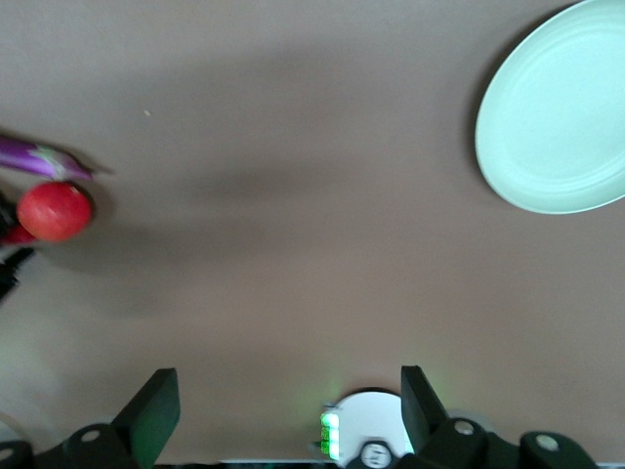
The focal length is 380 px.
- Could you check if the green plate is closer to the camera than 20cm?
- No.
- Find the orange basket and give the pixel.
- I don't see any orange basket in this image.
